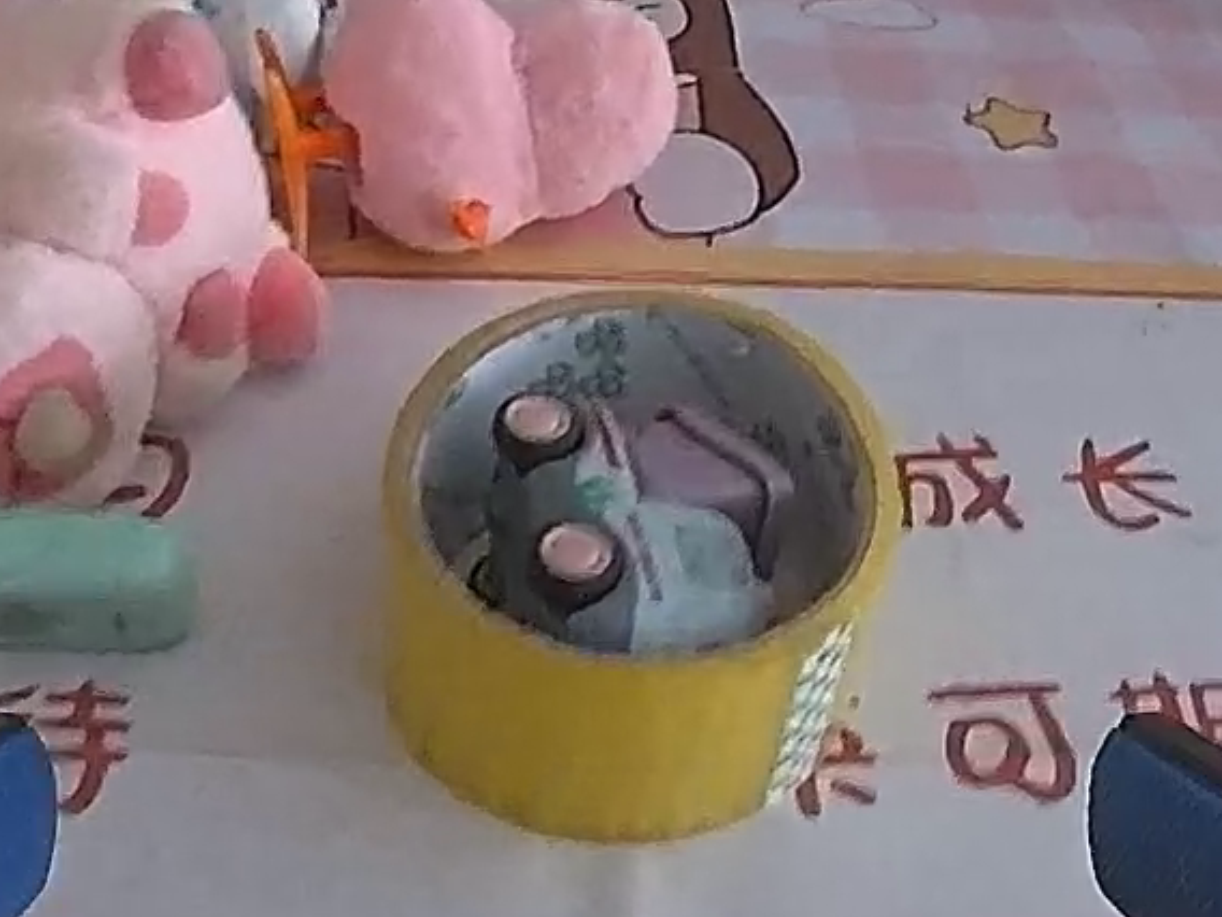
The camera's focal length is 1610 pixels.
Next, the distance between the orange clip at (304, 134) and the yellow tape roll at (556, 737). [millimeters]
Estimated: 153 millimeters.
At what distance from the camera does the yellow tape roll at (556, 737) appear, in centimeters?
Roughly 22.8 centimeters from the viewpoint.
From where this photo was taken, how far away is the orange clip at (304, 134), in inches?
Looks like 13.0 inches.
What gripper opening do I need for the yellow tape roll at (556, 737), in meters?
0.073 meters wide.
